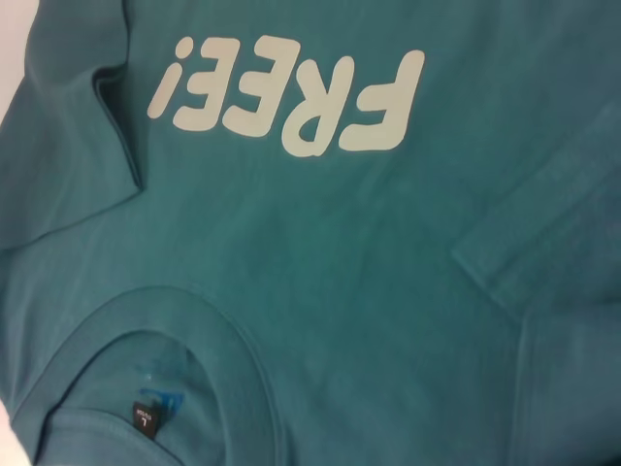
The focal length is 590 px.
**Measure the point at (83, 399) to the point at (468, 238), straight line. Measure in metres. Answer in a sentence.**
The real-world distance between the point at (83, 399) and the point at (468, 238) is approximately 0.230 m.

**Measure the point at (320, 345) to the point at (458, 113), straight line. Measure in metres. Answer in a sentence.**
The real-world distance between the point at (320, 345) and the point at (458, 113) is approximately 0.113 m.

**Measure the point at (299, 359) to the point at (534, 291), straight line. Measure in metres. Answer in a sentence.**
The real-world distance between the point at (299, 359) and the point at (534, 291) is approximately 0.103 m.

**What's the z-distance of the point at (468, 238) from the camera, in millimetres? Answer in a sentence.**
From the lens, the point at (468, 238) is about 229 mm away.

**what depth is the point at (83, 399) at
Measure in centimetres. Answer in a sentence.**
From where the picture was taken, the point at (83, 399) is about 32.8 cm away.

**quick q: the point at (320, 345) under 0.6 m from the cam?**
yes

